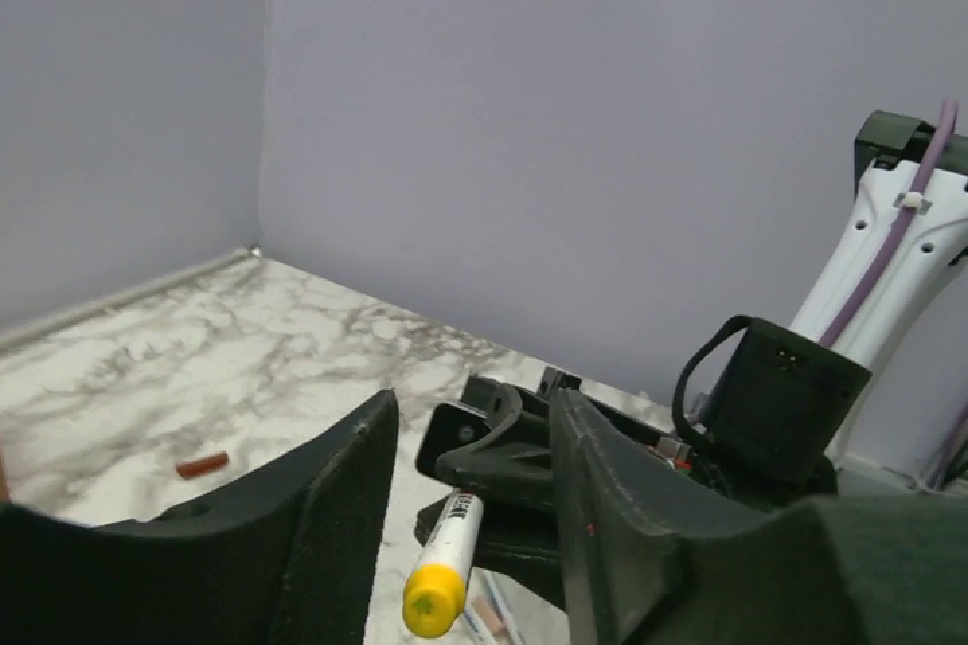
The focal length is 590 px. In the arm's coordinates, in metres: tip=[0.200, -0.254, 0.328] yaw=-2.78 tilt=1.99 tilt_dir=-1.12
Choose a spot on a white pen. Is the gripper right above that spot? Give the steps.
White pen: at (453, 551)
Going straight down, the gripper lands at: (455, 484)
Offset right in the picture: about 0.001 m
Offset up in the picture: about -0.026 m
Picture right, in the arm's axes = (cos(yaw), sin(yaw)) = (cos(-2.78), sin(-2.78)) = (-0.935, -0.354)
Picture up, in the arm's axes = (-sin(yaw), cos(yaw)) = (0.354, -0.935)
Move = offset right * picture right + offset up * picture up = 0.001 * (-0.935, -0.354) + (-0.026) * (0.354, -0.935) = (-0.010, 0.024) m
New position = tip + move = (0.200, -0.254) + (-0.010, 0.024) = (0.190, -0.230) m
Distance to move = sqrt((-0.010)^2 + 0.024^2) = 0.026 m
Lined up (within 0.02 m)? 0.026 >= 0.02, so no
